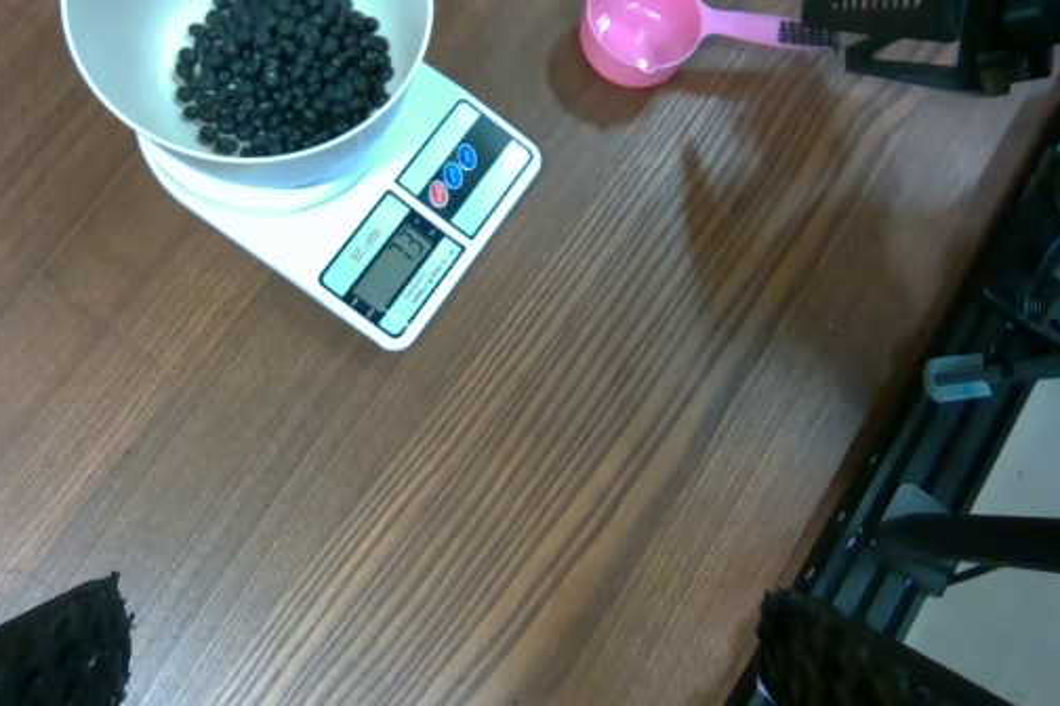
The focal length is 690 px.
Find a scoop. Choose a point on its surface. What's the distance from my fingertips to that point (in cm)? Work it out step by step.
Where the fingertips would meet: at (453, 622), depth: about 9.5 cm
Scoop: at (642, 34), depth: about 41.8 cm
Ahead = object depth - fingertip depth = 41.8 - 9.5 = 32.3 cm
Right of the fingertips: about 11.3 cm
Down from the fingertips: about -24.7 cm
Straight-line distance = sqrt(ahead^2 + right^2 + down^2) = sqrt(32.3^2 + 11.3^2 + (-24.7)^2) = 42.2 cm
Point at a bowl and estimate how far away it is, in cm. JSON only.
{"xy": [125, 32], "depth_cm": 33.6}
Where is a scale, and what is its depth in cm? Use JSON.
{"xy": [371, 238], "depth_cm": 37.9}
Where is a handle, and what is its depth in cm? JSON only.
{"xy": [760, 34], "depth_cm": 41.7}
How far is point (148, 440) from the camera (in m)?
0.371
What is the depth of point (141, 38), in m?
0.350
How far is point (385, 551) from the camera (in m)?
0.374
